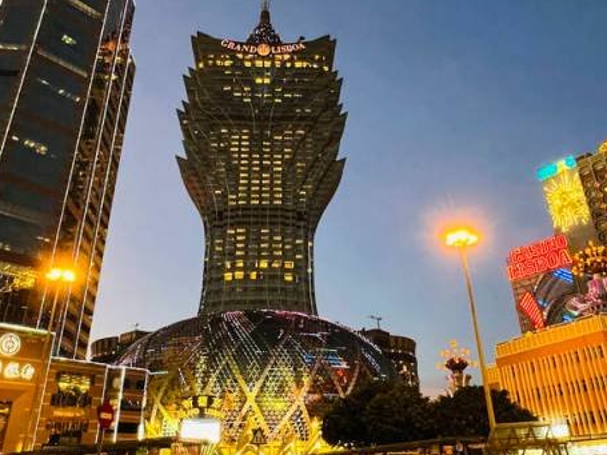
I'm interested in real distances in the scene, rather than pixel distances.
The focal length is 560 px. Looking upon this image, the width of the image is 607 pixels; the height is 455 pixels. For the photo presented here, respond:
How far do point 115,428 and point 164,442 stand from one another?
5618 cm

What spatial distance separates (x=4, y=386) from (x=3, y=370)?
1737 mm

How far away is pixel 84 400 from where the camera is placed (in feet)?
247

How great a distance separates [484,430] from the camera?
5635 cm

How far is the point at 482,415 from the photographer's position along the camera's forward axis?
56360 millimetres

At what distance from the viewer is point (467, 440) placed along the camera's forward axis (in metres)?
33.2

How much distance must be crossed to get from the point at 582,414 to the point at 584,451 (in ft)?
65.3

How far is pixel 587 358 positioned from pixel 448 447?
60405 mm

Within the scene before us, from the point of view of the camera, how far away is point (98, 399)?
7726 centimetres

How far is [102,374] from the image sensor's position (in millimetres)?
78002

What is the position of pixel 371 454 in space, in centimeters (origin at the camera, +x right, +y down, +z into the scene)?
(608, 2007, 5328)

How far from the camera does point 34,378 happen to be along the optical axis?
6697 cm

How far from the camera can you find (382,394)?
6144cm

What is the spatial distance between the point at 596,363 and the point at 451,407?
1403 inches

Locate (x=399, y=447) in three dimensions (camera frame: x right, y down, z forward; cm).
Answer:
(684, 1546, 4226)

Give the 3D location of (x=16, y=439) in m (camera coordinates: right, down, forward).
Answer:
(-31.09, 22.51, 63.39)

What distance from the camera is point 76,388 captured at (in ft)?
246
